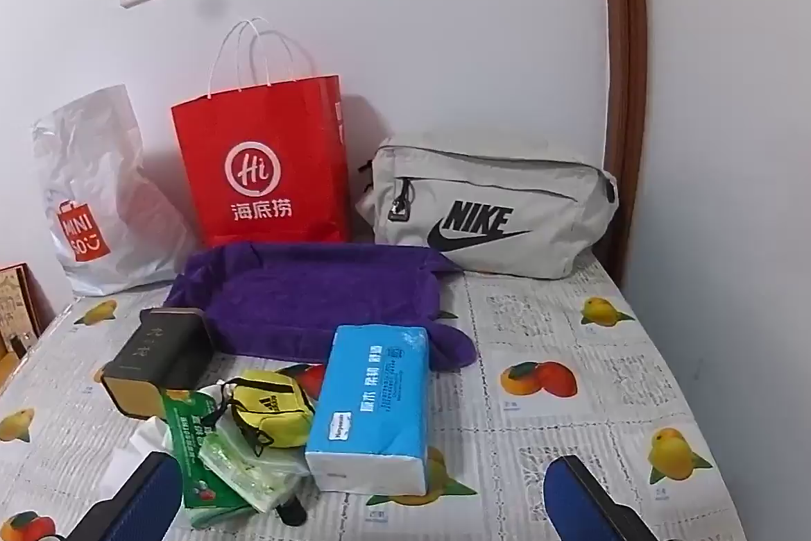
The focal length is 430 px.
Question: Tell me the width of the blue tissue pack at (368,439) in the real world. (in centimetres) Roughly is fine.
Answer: approximately 9 cm

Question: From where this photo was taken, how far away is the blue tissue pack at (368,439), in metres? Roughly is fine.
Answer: approximately 0.31 m

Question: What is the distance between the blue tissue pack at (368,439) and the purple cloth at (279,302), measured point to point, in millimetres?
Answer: approximately 302 mm

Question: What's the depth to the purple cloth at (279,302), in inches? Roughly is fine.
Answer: approximately 22 in

